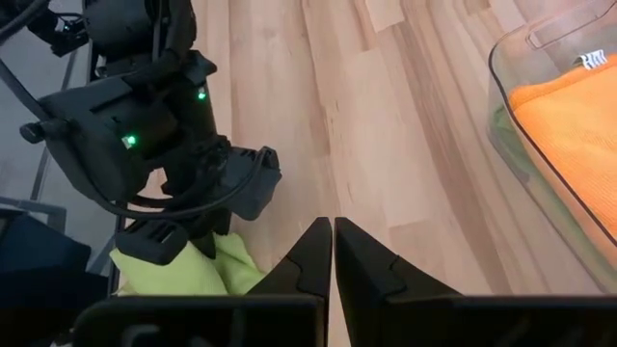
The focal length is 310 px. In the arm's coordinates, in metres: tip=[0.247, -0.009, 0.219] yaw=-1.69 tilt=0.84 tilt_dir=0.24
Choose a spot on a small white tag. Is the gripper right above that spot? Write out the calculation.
Small white tag: pixel (594, 59)
Going straight down, the gripper lands at: (404, 284)
Error right in the picture ≈ 0.189 m
Error up in the picture ≈ 0.178 m
Picture right, in the arm's axes = (cos(yaw), sin(yaw)) = (cos(-1.69), sin(-1.69)) = (-0.119, -0.993)
Picture up, in the arm's axes = (-sin(yaw), cos(yaw)) = (0.993, -0.119)
Move = error right * picture right + error up * picture up = 0.189 * (-0.119, -0.993) + 0.178 * (0.993, -0.119) = (0.154, -0.209) m
New position = tip + move = (0.247, -0.009) + (0.154, -0.209) = (0.401, -0.218) m
Distance to move = sqrt(0.154^2 + (-0.209)^2) = 0.260 m
Lined up (within 0.02 m)? 0.260 >= 0.02, so no
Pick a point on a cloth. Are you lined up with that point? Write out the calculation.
Cloth: pixel (196, 275)
Going straight down, the gripper lands at: (404, 284)
Error right in the picture ≈ -0.225 m
Error up in the picture ≈ 0.012 m
Picture right, in the arm's axes = (cos(yaw), sin(yaw)) = (cos(-1.69), sin(-1.69)) = (-0.119, -0.993)
Picture up, in the arm's axes = (-sin(yaw), cos(yaw)) = (0.993, -0.119)
Move = error right * picture right + error up * picture up = -0.225 * (-0.119, -0.993) + 0.012 * (0.993, -0.119) = (0.039, 0.222) m
New position = tip + move = (0.247, -0.009) + (0.039, 0.222) = (0.286, 0.213) m
Distance to move = sqrt(0.039^2 + 0.222^2) = 0.225 m
Lined up (within 0.02 m)? 0.225 >= 0.02, so no
